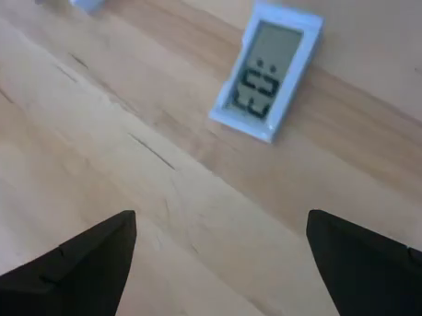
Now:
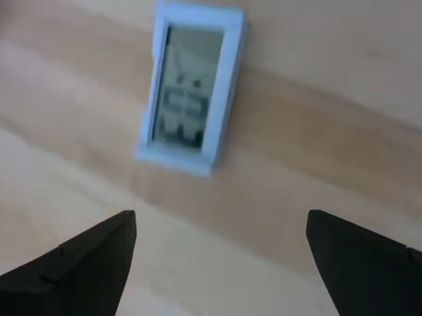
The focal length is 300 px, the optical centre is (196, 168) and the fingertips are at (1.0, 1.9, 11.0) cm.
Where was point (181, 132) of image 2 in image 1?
[251, 104]
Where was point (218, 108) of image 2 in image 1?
[286, 92]
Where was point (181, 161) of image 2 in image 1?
[247, 126]
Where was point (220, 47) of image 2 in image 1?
[298, 44]
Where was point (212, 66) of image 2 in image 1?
[288, 58]
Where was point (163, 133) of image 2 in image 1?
[236, 102]
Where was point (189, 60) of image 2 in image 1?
[270, 50]
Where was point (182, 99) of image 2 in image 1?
[258, 78]
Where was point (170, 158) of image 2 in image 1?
[238, 123]
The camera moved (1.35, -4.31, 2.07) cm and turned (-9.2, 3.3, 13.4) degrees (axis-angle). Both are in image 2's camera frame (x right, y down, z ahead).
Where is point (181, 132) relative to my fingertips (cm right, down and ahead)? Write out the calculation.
In image 1: (251, 104)
Lens distortion: small
Corrected for the turn = (251, 104) rotated by (9.2, -3.3, -13.4) degrees = (213, 43)
Disparity in y = 43 - 132 = -89 px
Pixels from centre = 43 - 168 = -125 px
Depth = (focal length * move down - pixels from centre * move ahead) / disparity = (300 * (-4.31) - (-125) * 2.07) / (-89) = (-1293 - (-258.75)) / (-89) = -1034.25 / (-89) = 11.6 cm
Right of the camera = (x - centre x) * depth / focal length = (181 - 196) * 11.6 / 300 = -0.6 cm
Down from the camera = (y - centre y) * depth / focal length = (132 - 168) * 11.6 / 300 = -1.4 cm
From the fingertips = (right, down, depth) - fingertips = (-0.6, -1.4, 11.6) - (1.0, 1.9, 11.0) = (-1.6, -3.3, 0.6) cm
Between the fingers? no
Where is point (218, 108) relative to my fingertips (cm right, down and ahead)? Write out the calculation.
In image 1: (286, 92)
Lens distortion: small
Corrected for the turn = (286, 92) rotated by (9.2, -3.3, -13.4) degrees = (246, 22)
Disparity in y = 22 - 108 = -86 px
Pixels from centre = 22 - 168 = -146 px
Depth = (focal length * move down - pixels from centre * move ahead) / disparity = (300 * (-4.31) - (-146) * 2.07) / (-86) = (-1293 - (-302.22)) / (-86) = -990.78 / (-86) = 11.5 cm
Right of the camera = (x - centre x) * depth / focal length = (218 - 196) * 11.5 / 300 = 0.8 cm
Down from the camera = (y - centre y) * depth / focal length = (108 - 168) * 11.5 / 300 = -2.3 cm
From the fingertips = (right, down, depth) - fingertips = (0.8, -2.3, 11.5) - (1.0, 1.9, 11.0) = (-0.2, -4.2, 0.5) cm
Between the fingers? no
